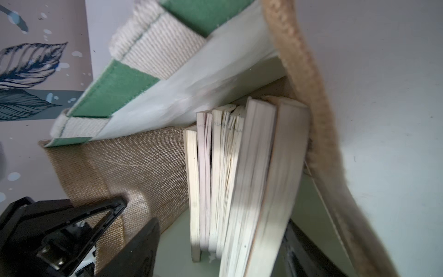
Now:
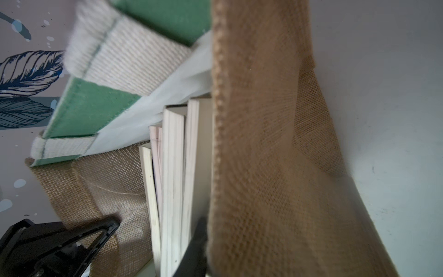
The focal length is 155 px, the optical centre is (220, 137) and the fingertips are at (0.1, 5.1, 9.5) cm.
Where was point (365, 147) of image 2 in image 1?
[348, 139]
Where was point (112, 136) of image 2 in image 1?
[123, 120]
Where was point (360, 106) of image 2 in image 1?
[344, 102]
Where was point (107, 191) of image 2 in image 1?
[115, 171]
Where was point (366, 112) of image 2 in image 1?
[349, 107]
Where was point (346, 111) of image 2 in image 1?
[332, 106]
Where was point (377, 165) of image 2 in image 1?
[358, 155]
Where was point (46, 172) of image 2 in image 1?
[59, 152]
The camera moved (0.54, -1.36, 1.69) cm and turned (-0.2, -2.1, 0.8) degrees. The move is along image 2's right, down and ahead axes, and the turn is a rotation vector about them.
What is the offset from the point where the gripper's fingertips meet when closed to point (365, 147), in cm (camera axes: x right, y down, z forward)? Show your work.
In image 1: (348, 139)
Lens distortion: small
Without the rotation = (348, 139) rotated by (0.2, 2.1, -0.8) degrees = (358, 137)
Shift in y = 137 − 147 = -10 px
Pixels from centre = 137 − 137 = 0 px
Depth = (focal length × move down − pixels from centre × move ahead) / shift = (155 × (-1.36) − 0 × 1.69) / (-10) = (-210.8 − 0) / (-10) = -210.8 / (-10) = 21.1 cm
Right of the camera = (x − centre x) × depth / focal length = (365 − 220) × 21.1 / 155 = 19.7 cm
Down from the camera = (y − centre y) × depth / focal length = (147 − 137) × 21.1 / 155 = 1.4 cm
Offset = (right, down, depth) − fingertips = (19.7, 1.4, 21.1) − (0.1, 5.1, 9.5) = (19.6, -3.7, 11.6) cm
Between the fingers? no
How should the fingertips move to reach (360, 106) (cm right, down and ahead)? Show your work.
In image 1: (344, 102)
Lens distortion: small
Without the rotation = (344, 102) rotated by (0.2, 2.1, -0.8) degrees = (353, 99)
Shift in x = 353 − 360 = -7 px, too small to triangulate
Depth by eye ≈ 19.9 cm
Right of the camera ≈ 18.1 cm
Down from the camera ≈ -3.6 cm
Offset = (right, down, depth) − fingertips = (18.1, -3.6, 19.9) − (0.1, 5.1, 9.5) = (18.0, -8.7, 10.4) cm
Between the fingers? no
